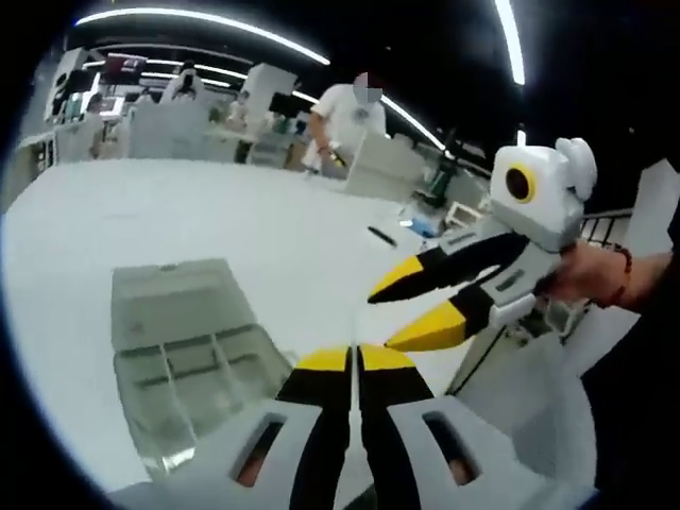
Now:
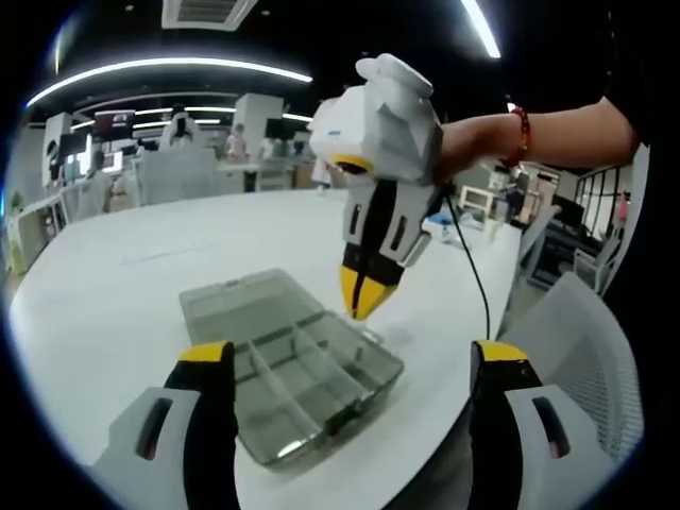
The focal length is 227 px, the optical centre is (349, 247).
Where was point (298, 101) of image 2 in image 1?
[309, 81]
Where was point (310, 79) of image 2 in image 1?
[328, 62]
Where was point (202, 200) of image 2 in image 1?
[184, 162]
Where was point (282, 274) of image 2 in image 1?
[223, 267]
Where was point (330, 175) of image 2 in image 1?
[321, 162]
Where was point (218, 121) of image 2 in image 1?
[228, 85]
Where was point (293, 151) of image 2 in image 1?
[294, 130]
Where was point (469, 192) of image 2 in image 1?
[458, 209]
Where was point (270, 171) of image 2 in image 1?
[265, 145]
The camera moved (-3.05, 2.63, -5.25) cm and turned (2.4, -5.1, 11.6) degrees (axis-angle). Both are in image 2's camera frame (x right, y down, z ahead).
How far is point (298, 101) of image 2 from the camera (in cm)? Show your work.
In image 1: (309, 81)
Lens distortion: too large to triangulate
Estimated depth ≈ 404.2 cm
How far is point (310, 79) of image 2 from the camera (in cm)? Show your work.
In image 1: (328, 62)
Lens distortion: too large to triangulate
Estimated depth ≈ 352.4 cm
